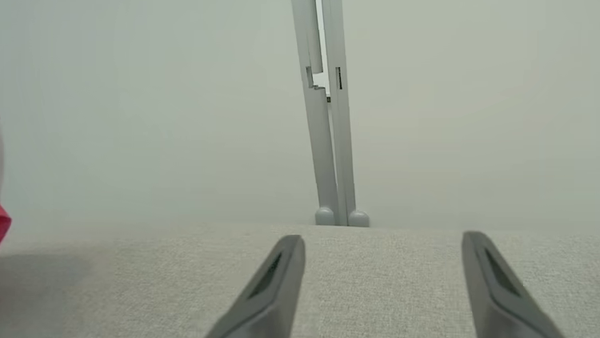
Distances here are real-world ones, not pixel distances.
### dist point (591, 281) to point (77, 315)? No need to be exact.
425 mm

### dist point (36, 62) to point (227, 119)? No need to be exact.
395 mm

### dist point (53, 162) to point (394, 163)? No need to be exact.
739 mm

